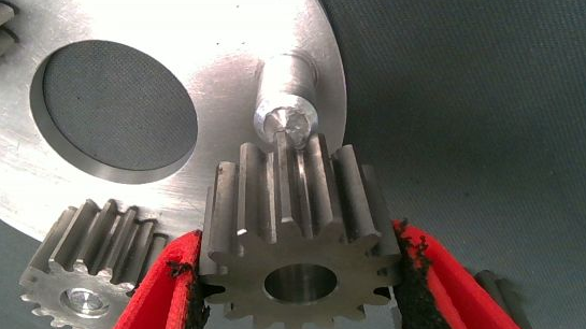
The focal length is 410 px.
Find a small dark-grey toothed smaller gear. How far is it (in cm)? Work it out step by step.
Location: (81, 277)
Edge pixels: (51, 324), (124, 211)
Apparent span = √((124 - 51)² + (324 - 211)²) = 135 px
True span ≈ 4.5 cm
Depth = focal length × true span / apparent span = 410 × 4.5 / 135 = 13.7 cm
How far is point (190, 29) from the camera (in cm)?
10.8
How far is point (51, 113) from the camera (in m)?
0.13
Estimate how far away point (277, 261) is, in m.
0.08
